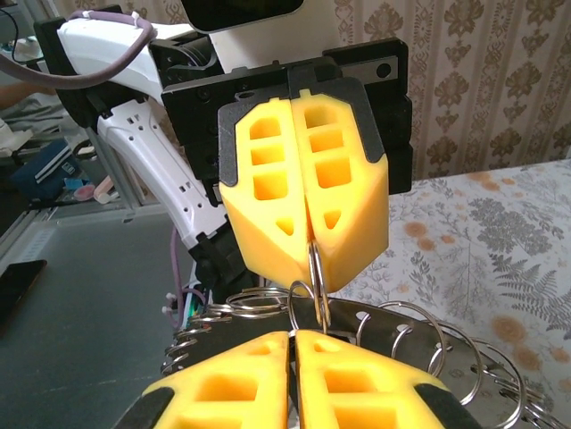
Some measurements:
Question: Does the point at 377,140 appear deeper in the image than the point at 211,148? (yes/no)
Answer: no

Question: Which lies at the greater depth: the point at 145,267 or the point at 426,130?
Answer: The point at 426,130 is more distant.

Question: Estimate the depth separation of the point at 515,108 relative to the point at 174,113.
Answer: Close to 581 millimeters.

